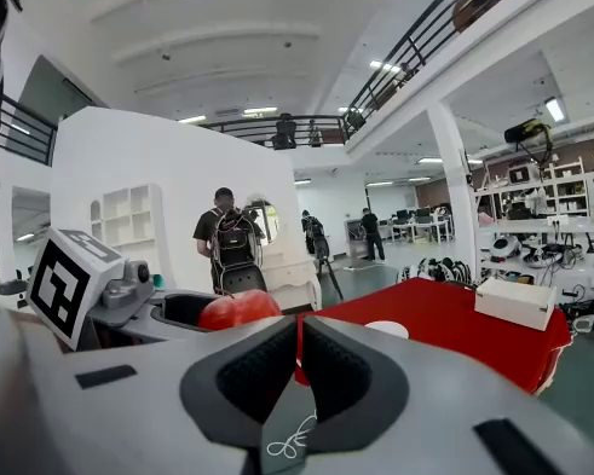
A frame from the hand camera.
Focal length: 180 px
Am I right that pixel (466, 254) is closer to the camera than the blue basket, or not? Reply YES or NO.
I can't see the blue basket here.
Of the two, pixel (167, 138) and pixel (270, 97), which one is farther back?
pixel (270, 97)
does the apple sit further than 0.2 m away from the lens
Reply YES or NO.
NO
